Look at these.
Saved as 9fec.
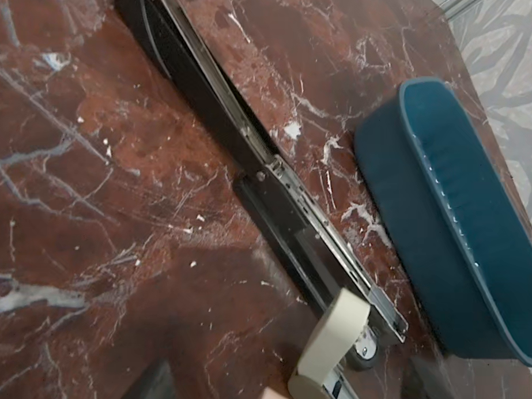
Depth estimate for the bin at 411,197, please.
about 31.7 centimeters
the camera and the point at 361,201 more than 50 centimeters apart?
nope
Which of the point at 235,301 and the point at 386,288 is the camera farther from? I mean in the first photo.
the point at 386,288
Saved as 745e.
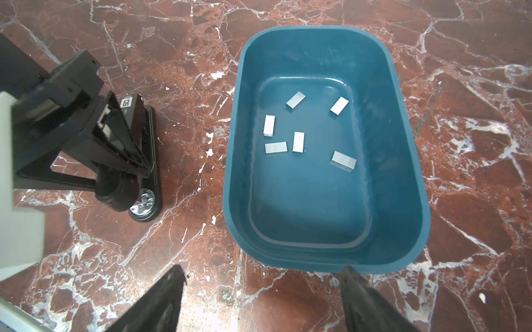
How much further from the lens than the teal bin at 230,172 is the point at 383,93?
about 4.0 centimeters
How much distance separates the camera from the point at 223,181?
about 23.1 centimeters
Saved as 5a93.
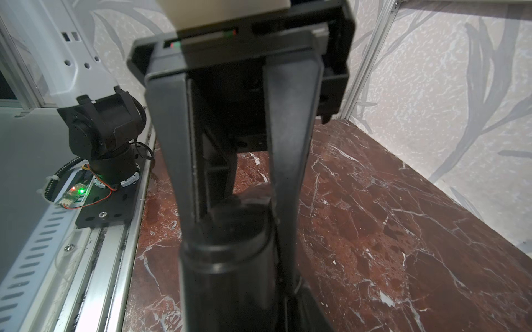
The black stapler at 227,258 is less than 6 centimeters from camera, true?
yep
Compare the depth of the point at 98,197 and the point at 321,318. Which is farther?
the point at 98,197
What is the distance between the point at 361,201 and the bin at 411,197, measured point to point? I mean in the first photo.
about 4.5 centimeters
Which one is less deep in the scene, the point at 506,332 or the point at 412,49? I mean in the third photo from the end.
the point at 506,332
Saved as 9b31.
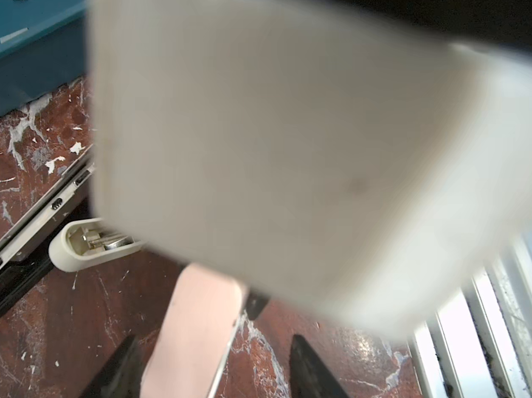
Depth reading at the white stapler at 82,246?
about 14.1 centimeters
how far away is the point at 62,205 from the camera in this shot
about 17.2 centimeters
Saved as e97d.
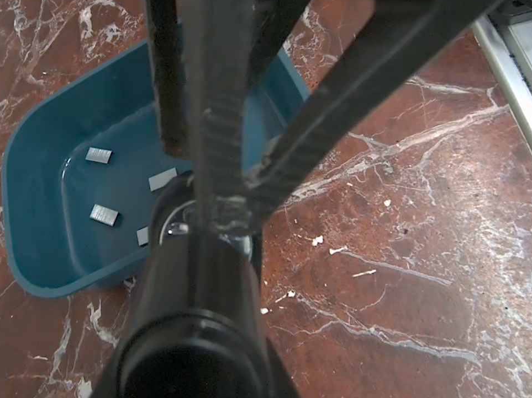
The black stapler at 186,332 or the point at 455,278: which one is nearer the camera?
the black stapler at 186,332
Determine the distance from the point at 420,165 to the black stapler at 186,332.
about 26.5 centimeters
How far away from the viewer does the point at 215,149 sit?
about 8.0 centimeters
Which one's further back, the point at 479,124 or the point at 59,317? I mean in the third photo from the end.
the point at 479,124
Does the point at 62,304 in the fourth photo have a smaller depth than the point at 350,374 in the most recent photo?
yep
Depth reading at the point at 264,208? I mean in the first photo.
about 25.4 centimeters
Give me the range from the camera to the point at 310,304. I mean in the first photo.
about 26.5 centimeters
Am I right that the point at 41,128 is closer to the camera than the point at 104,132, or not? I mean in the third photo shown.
nope
